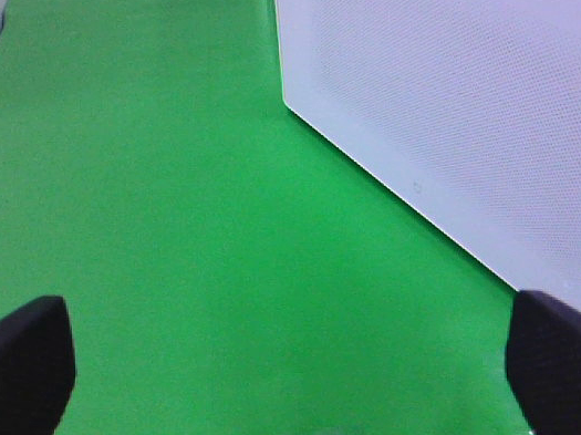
Give me the difference in range between the spot at x=94, y=104 and the spot at x=436, y=287, the first being farther. Measure in inches. Roughly is fine. Reply in plain English.

by 7 inches

For this photo, is the spot at x=380, y=386 or the spot at x=210, y=58 closer to the camera? Reply in plain English.

The spot at x=380, y=386, by the look of it.

What's the depth to the spot at x=247, y=66 (inches)? Roughly is fine. Reply in plain English.

Approximately 25 inches.

Depth reading at the spot at x=270, y=115 (inches)? Roughly is fine. Reply in plain English.

It's about 22 inches away.

Guess how far the spot at x=262, y=239 is from the lens. Measure in inches. Roughly is fine. Reply in plain English.

Depth: 18 inches.

Quick check: how far is the spot at x=380, y=386 from the spot at x=270, y=115 (inches)? Roughly is fine. Reply in plain English.

I'd say 12 inches.

